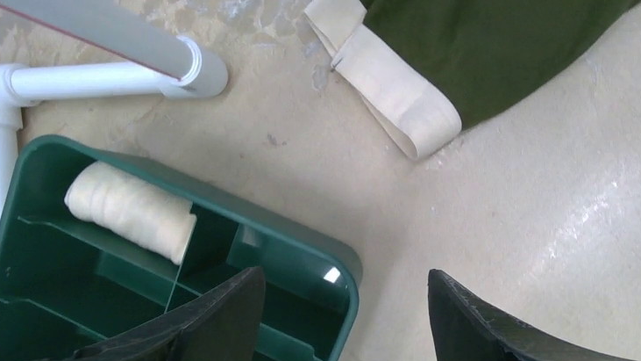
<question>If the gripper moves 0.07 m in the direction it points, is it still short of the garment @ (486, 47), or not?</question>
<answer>yes</answer>
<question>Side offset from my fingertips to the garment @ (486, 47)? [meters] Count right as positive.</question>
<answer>0.091</answer>
